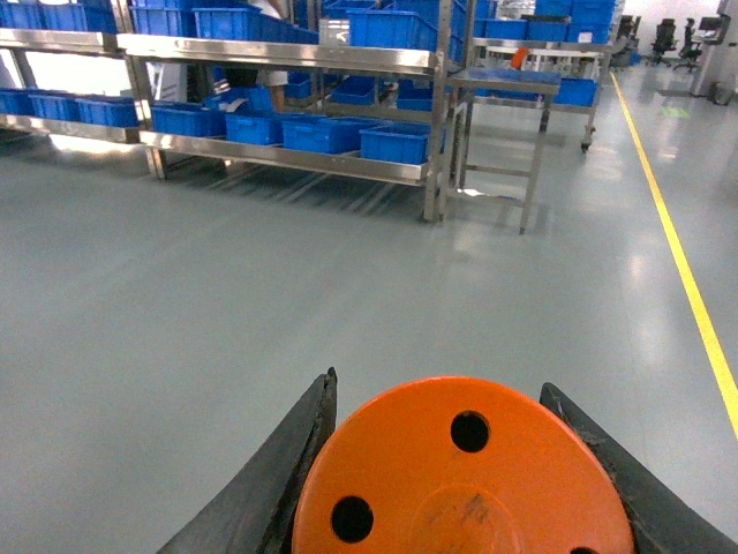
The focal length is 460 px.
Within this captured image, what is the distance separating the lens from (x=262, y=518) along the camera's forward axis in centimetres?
6.2

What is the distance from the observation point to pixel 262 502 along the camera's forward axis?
2.50 inches

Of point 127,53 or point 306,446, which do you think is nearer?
point 306,446

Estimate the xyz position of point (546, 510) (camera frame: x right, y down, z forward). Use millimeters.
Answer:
(24, 31, 64)

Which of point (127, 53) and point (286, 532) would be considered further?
point (127, 53)

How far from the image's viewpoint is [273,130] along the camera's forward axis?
2748 mm

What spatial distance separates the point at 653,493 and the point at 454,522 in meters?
0.030

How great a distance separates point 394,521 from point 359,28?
8.132 feet

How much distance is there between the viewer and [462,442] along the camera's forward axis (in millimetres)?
67

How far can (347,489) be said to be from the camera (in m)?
0.064

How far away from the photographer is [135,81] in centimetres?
281.6

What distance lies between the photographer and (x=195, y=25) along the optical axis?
2557mm

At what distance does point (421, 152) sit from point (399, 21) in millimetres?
622

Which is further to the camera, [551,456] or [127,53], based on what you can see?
[127,53]

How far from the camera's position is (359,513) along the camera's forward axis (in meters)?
0.064

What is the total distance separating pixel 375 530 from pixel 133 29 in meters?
3.348

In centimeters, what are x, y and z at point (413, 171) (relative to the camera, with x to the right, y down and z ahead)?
(20.3, -61.4, 244.3)

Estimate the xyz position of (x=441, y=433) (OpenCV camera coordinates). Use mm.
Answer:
(10, 21, 67)

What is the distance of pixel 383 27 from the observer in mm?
2156
